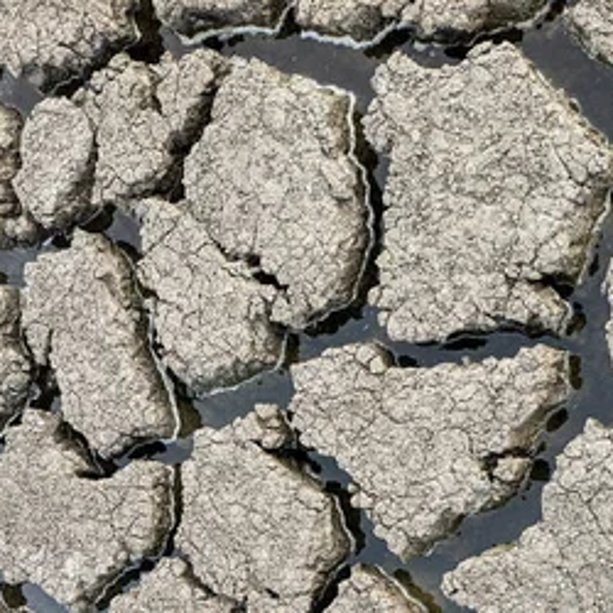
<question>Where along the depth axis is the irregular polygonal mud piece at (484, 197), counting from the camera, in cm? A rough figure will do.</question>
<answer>About 343 centimeters.</answer>
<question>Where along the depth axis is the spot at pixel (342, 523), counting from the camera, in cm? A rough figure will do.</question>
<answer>About 362 centimeters.</answer>
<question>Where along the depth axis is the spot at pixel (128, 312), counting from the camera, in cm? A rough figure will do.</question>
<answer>About 381 centimeters.</answer>
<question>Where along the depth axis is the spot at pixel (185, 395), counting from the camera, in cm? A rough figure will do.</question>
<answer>About 382 centimeters.</answer>
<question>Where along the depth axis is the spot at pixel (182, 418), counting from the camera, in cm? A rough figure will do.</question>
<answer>About 383 centimeters.</answer>
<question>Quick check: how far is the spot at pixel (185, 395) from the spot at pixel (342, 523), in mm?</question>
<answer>About 383 millimeters.</answer>
